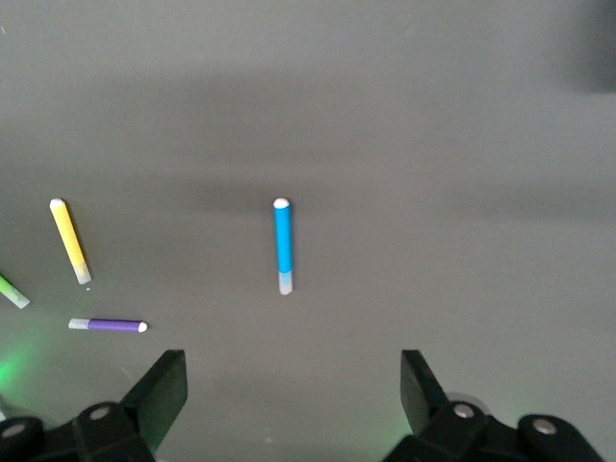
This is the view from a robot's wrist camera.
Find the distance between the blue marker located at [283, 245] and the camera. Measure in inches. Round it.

17

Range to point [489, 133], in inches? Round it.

13

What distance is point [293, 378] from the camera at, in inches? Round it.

23

